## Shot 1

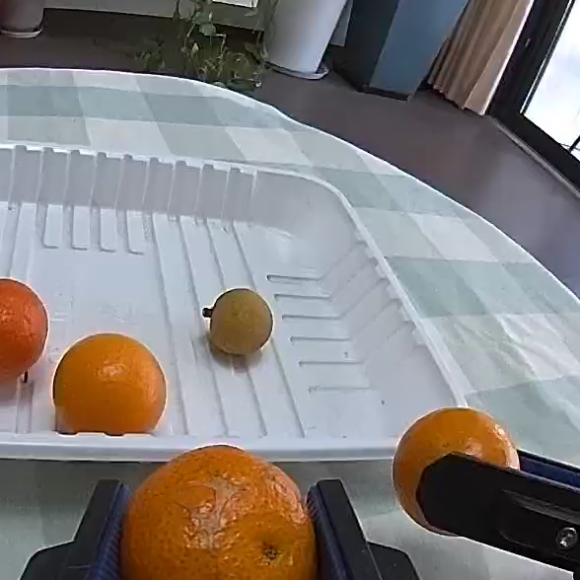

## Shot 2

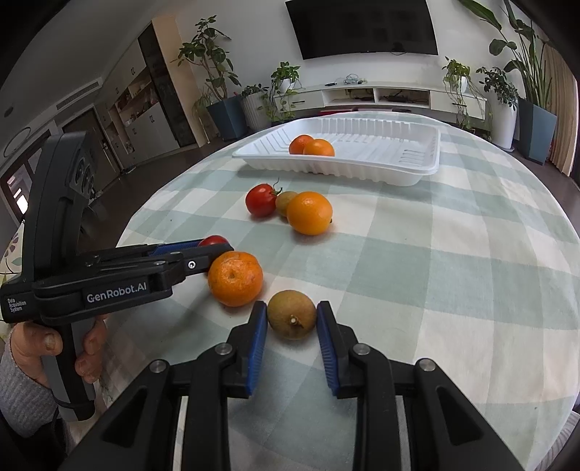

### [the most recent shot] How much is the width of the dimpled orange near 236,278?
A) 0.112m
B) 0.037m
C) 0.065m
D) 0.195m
B

